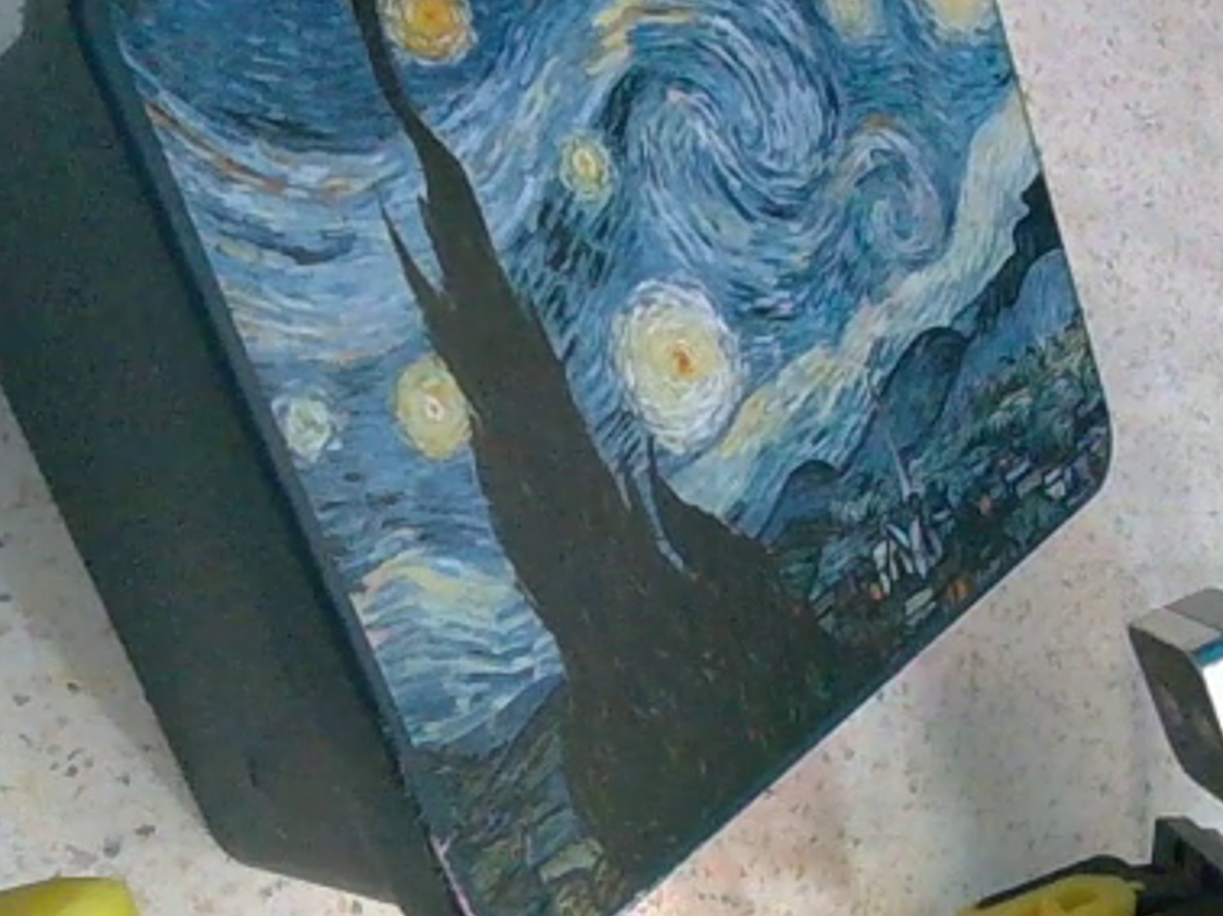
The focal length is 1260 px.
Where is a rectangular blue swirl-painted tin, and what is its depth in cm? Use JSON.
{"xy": [522, 296], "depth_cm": 15.6}
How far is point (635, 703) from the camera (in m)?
0.164
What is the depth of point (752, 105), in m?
0.189
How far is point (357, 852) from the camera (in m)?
0.158
